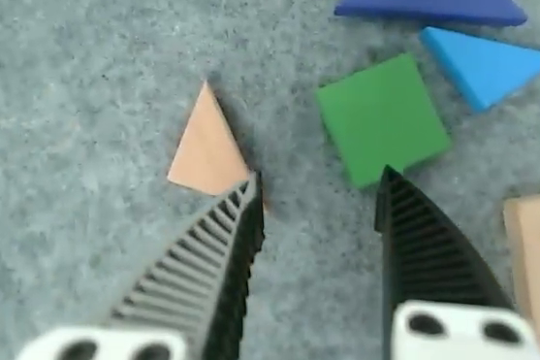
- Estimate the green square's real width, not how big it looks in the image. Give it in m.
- 0.035 meters
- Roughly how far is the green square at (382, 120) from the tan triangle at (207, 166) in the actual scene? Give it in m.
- 0.059 meters
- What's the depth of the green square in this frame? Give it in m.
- 0.145 meters
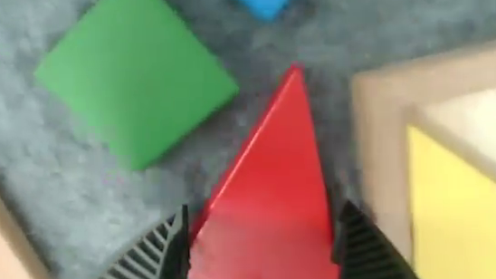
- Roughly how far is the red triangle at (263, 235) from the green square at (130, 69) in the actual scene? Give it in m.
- 0.056 meters
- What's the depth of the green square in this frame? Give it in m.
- 0.092 meters
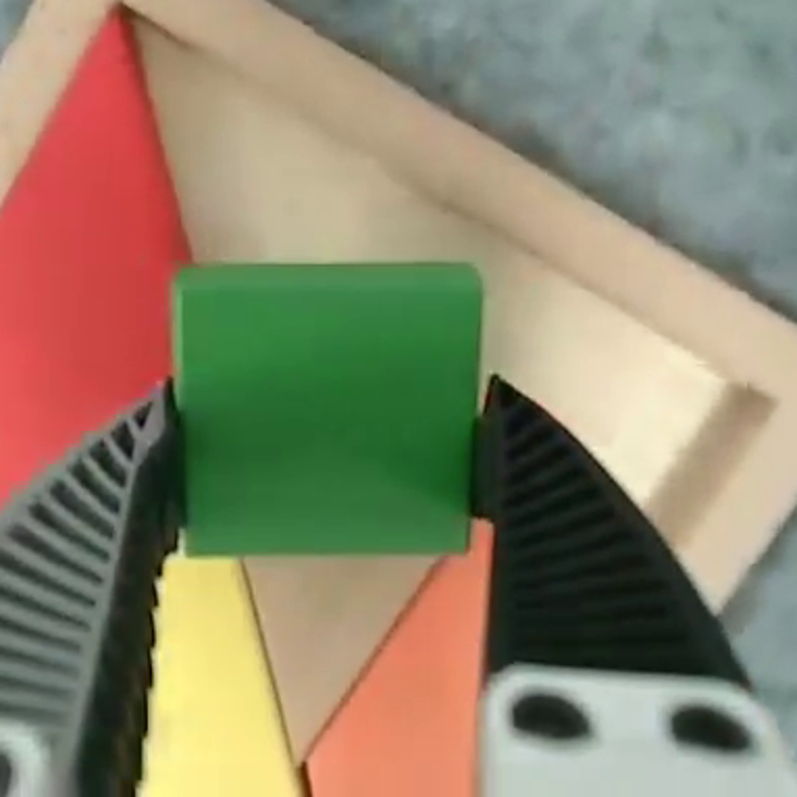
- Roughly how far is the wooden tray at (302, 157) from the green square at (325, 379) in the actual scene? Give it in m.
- 0.035 meters
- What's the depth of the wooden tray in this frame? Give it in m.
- 0.134 meters
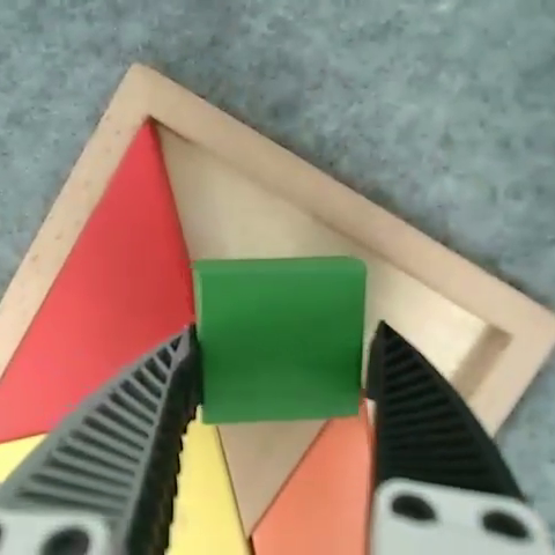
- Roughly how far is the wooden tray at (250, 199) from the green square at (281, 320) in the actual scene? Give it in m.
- 0.036 meters
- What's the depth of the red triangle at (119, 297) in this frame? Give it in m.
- 0.132 meters
